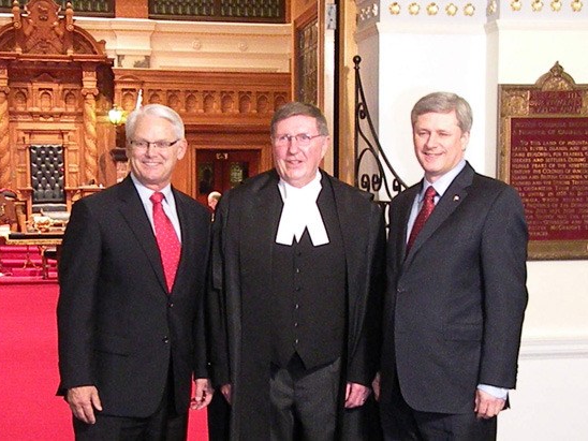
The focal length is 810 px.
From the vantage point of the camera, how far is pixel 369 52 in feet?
16.6

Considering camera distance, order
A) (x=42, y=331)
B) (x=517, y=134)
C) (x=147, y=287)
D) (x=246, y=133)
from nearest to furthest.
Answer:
(x=147, y=287) < (x=517, y=134) < (x=42, y=331) < (x=246, y=133)

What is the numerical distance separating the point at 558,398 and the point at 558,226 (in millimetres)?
1052

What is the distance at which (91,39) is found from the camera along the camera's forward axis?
591 inches

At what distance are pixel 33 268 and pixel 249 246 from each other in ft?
35.7

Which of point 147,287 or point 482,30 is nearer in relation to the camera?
point 147,287

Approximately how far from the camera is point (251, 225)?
3.37m

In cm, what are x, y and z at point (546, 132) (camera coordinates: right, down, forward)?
(147, -51, 471)

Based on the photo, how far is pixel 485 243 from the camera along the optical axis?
3063mm

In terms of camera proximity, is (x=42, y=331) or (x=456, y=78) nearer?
(x=456, y=78)

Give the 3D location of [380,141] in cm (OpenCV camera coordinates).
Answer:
(52, -48, 490)

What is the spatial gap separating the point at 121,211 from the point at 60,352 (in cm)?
58

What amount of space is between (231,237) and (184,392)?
66cm

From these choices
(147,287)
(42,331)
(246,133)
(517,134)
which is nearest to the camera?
(147,287)

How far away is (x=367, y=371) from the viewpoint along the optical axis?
340cm

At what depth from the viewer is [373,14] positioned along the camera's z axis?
4906 millimetres

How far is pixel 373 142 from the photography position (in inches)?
199

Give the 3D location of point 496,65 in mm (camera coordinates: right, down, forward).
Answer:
(1193, -911, 4766)

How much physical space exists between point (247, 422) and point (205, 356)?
0.32 m

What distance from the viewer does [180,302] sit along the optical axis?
10.4 feet

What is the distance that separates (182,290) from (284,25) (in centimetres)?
1321

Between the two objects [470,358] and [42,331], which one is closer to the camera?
[470,358]

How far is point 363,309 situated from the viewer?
3.36 meters
